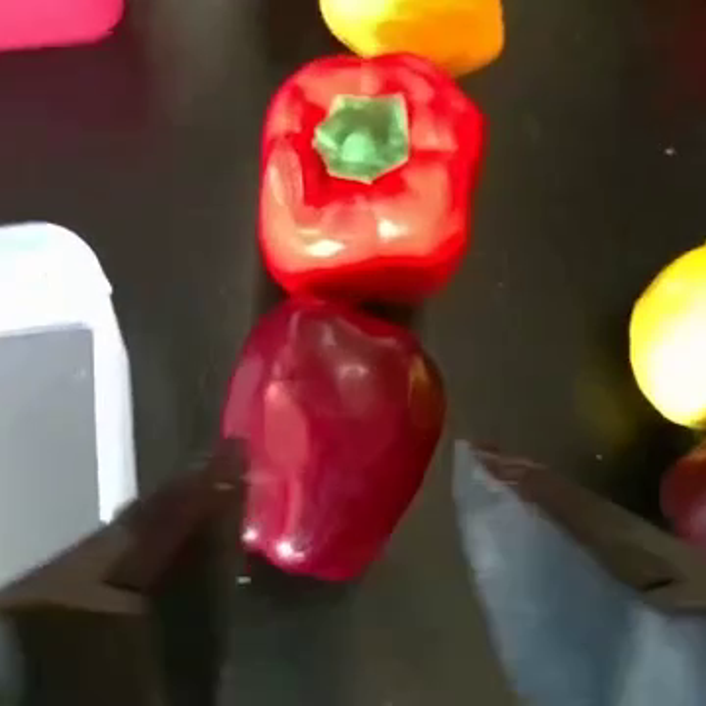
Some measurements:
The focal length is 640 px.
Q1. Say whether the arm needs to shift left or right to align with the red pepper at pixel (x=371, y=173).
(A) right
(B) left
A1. (A) right

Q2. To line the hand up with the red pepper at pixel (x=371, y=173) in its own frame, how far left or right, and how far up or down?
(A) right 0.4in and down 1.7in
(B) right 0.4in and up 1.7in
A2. (B) right 0.4in and up 1.7in

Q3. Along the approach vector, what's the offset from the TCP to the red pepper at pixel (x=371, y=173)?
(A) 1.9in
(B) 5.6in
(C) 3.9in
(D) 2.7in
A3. (C) 3.9in

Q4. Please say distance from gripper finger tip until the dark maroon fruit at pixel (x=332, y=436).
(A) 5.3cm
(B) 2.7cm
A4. (A) 5.3cm

